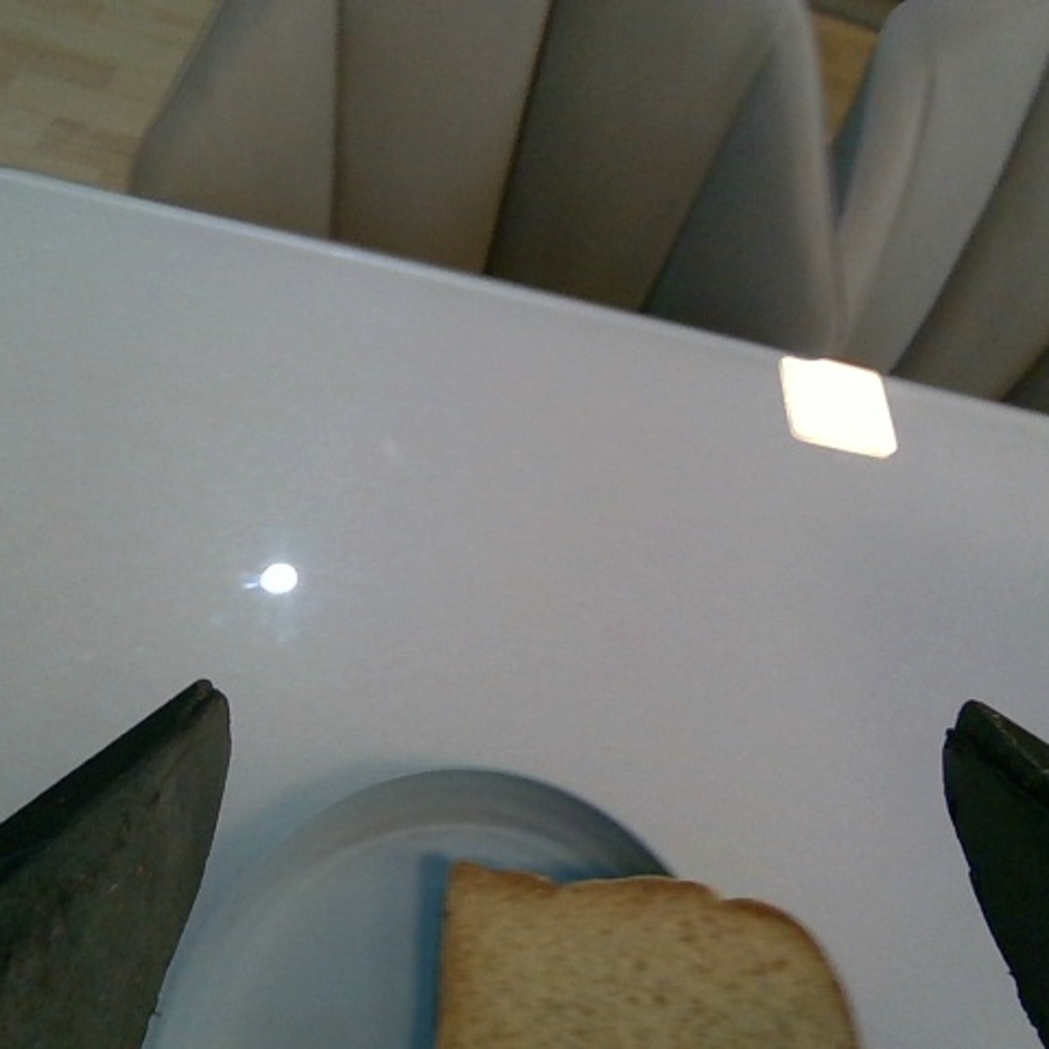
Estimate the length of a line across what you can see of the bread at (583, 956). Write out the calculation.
Actual size ≈ 13.3 cm
Edges: (444, 956), (822, 956)
Size in the image = 822 - 444 = 378 px
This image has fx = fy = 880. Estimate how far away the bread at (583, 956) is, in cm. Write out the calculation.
Distance = focal length · actual size / size in the image = 880 · 13.3 / 378 = 31.0 cm
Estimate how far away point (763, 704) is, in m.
0.431
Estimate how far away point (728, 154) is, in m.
0.601
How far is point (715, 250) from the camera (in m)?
0.620
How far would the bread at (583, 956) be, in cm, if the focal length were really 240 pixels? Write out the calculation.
Distance = focal length · actual size / size in the image = 240 · 13.3 / 378 = 8.4 cm
